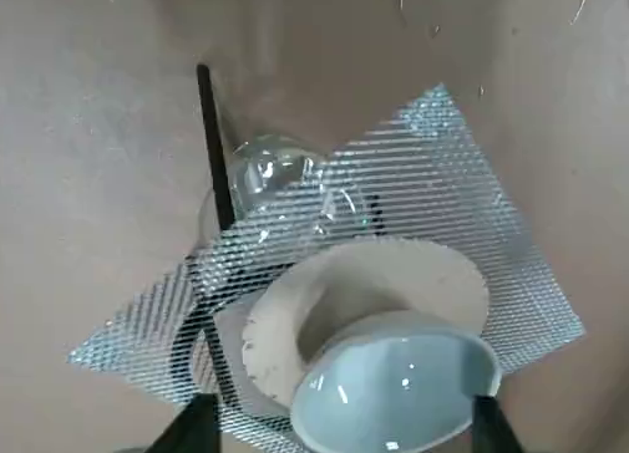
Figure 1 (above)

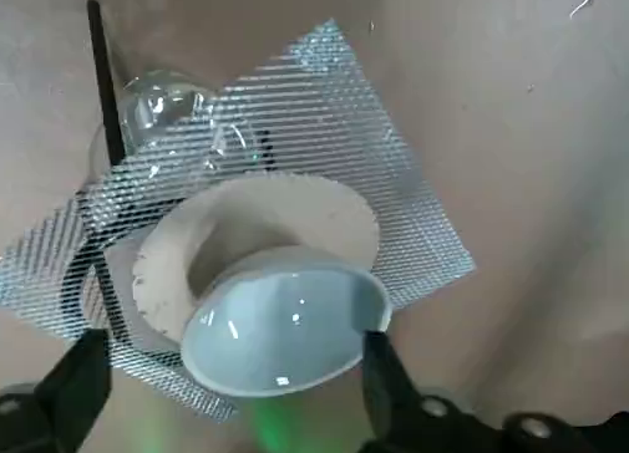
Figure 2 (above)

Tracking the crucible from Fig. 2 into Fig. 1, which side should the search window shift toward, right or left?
right
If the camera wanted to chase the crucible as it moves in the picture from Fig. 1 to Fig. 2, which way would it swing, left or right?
left
